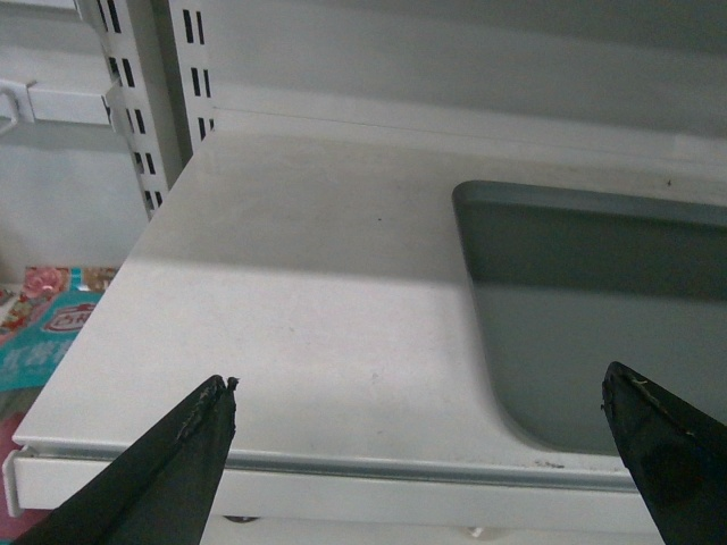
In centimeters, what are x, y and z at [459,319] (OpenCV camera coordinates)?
(5.9, 2.7, 30.1)

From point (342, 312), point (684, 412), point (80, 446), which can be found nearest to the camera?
point (684, 412)

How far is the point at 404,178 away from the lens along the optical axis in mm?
437

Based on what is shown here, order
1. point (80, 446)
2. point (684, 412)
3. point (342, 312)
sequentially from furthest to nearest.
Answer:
point (342, 312), point (80, 446), point (684, 412)

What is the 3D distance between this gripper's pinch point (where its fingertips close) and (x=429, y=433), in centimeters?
15.0

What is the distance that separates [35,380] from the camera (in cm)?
46.0

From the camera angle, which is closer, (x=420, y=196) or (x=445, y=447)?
(x=445, y=447)

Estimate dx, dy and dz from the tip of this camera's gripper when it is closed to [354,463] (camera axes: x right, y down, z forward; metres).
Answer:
(-0.016, 0.068, 0.123)

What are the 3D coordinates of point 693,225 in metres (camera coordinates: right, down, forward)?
(0.303, -0.050, 0.423)

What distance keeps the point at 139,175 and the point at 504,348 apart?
443 millimetres

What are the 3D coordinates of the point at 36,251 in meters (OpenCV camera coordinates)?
(-0.417, -0.034, 0.574)

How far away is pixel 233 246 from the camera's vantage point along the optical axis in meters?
0.338

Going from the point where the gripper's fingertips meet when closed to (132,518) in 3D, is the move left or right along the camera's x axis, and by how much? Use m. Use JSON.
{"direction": "left", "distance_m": 0.043}

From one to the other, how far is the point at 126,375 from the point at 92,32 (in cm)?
34.1

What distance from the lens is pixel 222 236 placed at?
345 millimetres

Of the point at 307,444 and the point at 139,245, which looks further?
the point at 139,245

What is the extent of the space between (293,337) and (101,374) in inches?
4.11

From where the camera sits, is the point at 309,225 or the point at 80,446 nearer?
the point at 80,446

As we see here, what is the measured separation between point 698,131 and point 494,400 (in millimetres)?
413

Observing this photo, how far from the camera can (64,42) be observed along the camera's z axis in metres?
0.414

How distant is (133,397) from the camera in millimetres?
238

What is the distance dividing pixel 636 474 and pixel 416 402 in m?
0.166

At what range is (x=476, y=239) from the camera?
0.366 metres

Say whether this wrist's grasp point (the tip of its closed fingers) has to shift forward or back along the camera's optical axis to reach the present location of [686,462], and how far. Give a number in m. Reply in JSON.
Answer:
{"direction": "back", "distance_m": 0.023}

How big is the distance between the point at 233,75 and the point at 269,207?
0.512 feet

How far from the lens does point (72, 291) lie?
55.9 centimetres

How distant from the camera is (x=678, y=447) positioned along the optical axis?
0.256 feet
